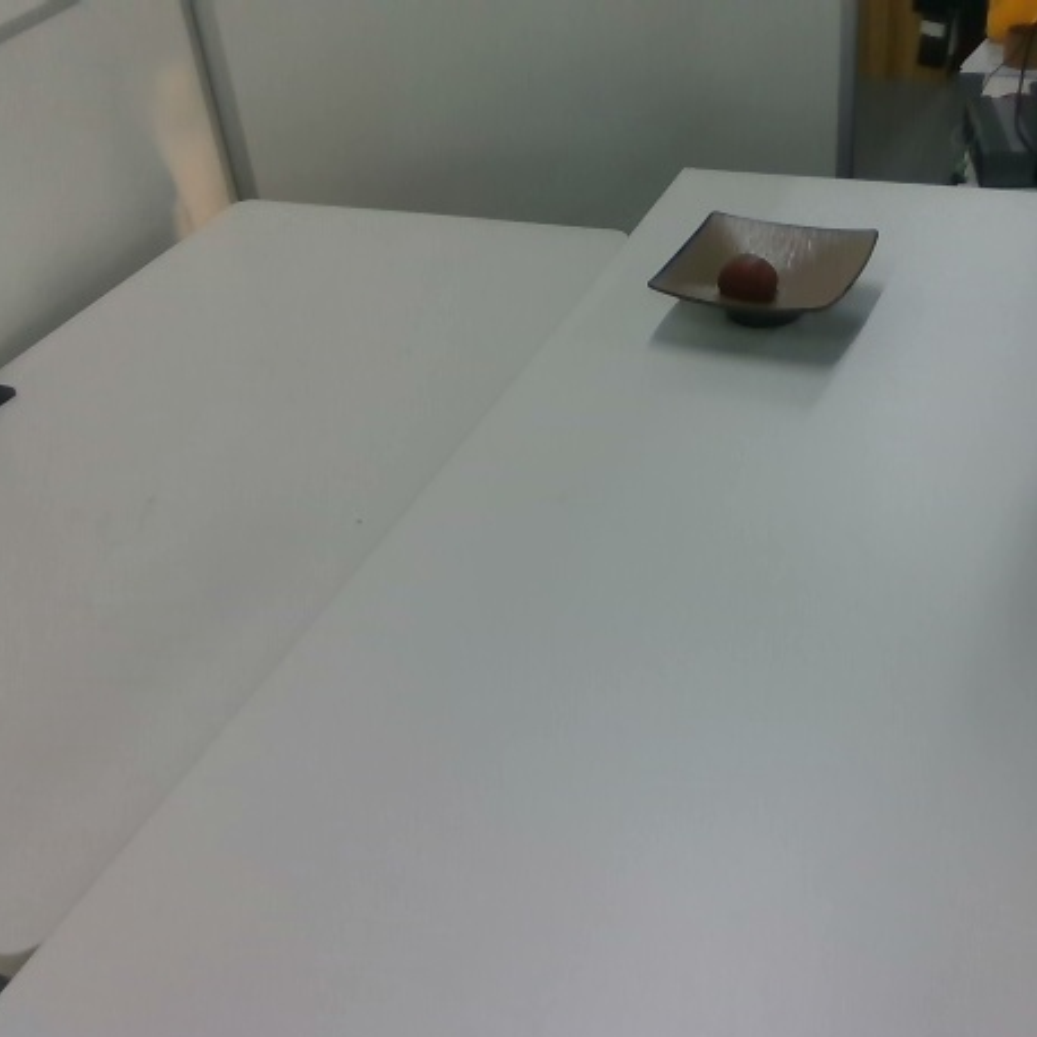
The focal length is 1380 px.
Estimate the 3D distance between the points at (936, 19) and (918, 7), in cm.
1.8
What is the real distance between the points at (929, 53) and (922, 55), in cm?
0.5
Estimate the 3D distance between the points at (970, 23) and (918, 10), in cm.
12.6
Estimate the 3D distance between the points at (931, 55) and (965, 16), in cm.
9.8
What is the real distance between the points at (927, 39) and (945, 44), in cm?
1.5
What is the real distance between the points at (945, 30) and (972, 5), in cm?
9.5
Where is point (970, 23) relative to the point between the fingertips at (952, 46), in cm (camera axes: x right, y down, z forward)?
2.1, -2.8, 2.6
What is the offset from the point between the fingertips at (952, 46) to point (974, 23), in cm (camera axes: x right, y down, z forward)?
2.4, -2.7, 2.4
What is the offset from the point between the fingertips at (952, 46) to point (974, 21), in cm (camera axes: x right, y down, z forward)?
2.4, -2.8, 2.3
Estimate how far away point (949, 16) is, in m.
1.02
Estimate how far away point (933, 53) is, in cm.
104.6
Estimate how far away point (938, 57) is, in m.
1.05
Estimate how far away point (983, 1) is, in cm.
110.4
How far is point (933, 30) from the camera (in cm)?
104.1
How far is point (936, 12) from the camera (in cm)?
101.1
